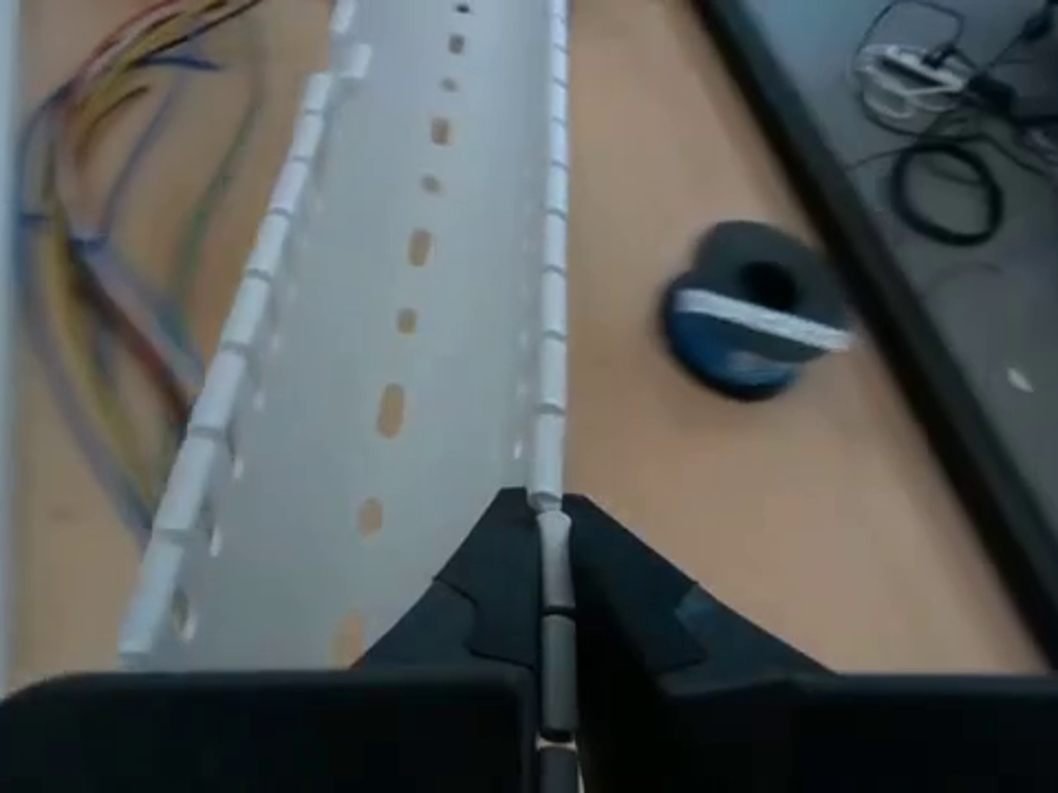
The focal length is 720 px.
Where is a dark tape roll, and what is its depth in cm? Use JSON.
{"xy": [750, 331], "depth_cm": 27.3}
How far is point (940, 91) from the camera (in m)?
1.931
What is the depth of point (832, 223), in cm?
34.9
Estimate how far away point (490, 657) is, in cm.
6.0
